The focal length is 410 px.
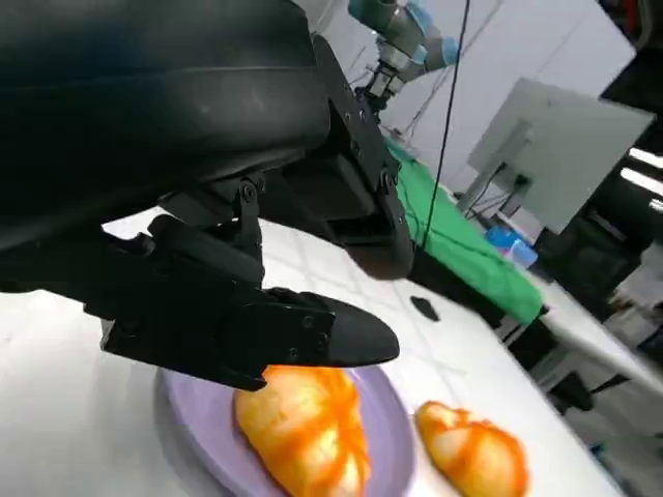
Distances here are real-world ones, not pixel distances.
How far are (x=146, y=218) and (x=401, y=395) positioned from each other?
0.30 m

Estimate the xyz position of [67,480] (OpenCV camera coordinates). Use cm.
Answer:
(-12.3, 10.6, 18.4)

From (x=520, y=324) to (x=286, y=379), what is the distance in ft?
2.21

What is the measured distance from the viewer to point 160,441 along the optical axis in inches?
8.80

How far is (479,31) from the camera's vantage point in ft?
5.62

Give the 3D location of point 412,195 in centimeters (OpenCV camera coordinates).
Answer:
(15.6, -11.4, 84.3)

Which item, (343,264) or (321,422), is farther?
(343,264)

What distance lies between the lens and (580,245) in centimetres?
166.2

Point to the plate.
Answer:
(197, 430)

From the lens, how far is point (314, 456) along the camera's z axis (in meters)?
0.23

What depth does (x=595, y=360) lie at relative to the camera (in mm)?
969

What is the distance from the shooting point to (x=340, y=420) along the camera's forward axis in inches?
10.49

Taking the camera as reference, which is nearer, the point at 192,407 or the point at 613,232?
the point at 192,407

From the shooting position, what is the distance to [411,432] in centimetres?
31.5

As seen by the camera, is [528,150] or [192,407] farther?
[528,150]

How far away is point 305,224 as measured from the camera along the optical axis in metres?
0.61

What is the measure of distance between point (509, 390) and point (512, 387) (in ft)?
0.07

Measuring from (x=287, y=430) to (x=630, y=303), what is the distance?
4901mm
